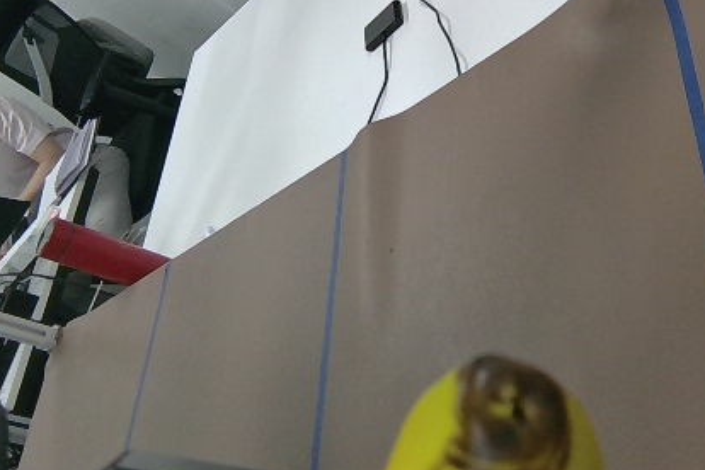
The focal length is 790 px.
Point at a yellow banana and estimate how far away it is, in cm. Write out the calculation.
Location: (496, 453)
Edge pixels: (395, 443), (596, 443)
Size in the image = 596 − 395 = 201 px
Real size ≈ 3.8 cm
Distance = focal length × real size / size in the image = 790 × 3.8 / 201 = 14.9 cm
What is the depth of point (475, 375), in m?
0.15
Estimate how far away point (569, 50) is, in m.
0.64
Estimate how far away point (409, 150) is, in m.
0.76
